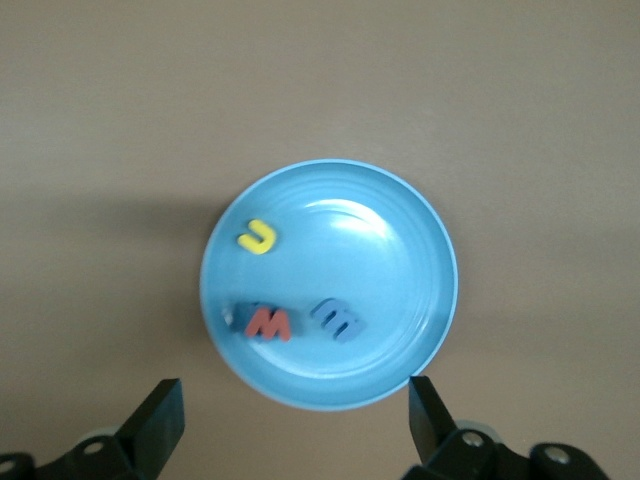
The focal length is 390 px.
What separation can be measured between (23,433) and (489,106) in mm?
465

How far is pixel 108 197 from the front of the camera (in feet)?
0.987

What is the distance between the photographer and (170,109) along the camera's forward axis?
295 millimetres

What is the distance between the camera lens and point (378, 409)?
0.330 metres

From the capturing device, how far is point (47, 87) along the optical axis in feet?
0.947

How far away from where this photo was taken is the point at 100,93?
291 mm

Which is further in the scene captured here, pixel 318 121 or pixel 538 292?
pixel 538 292

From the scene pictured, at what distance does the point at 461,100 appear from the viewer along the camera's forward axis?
0.989 feet

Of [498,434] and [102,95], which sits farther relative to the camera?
[498,434]

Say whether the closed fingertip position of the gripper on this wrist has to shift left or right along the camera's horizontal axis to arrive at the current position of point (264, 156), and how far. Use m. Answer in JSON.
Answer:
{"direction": "left", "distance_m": 0.034}

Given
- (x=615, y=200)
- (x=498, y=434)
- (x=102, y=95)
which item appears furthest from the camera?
(x=498, y=434)

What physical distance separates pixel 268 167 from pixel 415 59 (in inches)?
5.54

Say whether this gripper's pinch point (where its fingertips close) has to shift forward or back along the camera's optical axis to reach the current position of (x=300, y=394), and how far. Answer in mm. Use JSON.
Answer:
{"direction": "forward", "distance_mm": 142}

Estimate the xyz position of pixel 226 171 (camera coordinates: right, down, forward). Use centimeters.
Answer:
(-7.5, -5.5, 30.2)

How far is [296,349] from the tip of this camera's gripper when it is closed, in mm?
155

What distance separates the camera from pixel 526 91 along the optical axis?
0.302 m

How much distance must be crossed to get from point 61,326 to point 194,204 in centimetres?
14.9

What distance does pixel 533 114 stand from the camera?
30.4 centimetres

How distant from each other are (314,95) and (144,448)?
0.256 meters

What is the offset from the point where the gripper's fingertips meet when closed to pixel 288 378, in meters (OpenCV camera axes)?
(-0.016, 0.050, 0.146)

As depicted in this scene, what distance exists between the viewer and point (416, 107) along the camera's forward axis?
30.1 cm

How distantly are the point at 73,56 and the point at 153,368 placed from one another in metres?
0.250

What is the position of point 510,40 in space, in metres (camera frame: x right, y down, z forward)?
(0.146, -0.156, 0.297)

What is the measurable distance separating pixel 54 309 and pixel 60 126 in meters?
0.145

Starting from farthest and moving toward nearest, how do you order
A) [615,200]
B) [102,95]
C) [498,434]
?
[498,434] → [615,200] → [102,95]

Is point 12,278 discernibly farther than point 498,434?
No

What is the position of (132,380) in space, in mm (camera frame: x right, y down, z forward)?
(-158, 116, 319)
